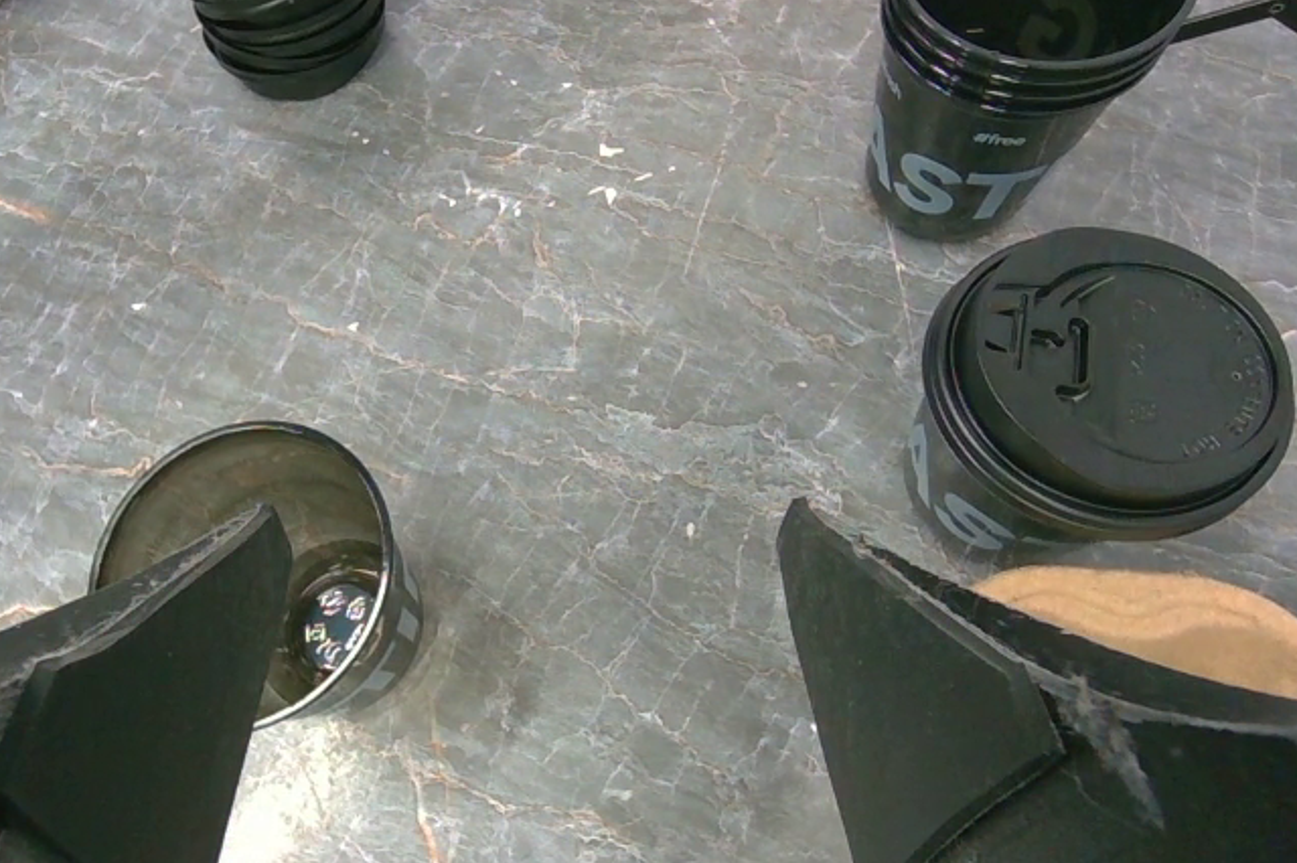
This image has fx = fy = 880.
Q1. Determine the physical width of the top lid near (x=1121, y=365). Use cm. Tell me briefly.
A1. Best guess: 7.9 cm.

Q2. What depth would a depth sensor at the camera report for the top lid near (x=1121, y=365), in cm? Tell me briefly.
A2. Looks like 22.8 cm.

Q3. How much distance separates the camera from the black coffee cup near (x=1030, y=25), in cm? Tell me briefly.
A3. Close to 32.5 cm.

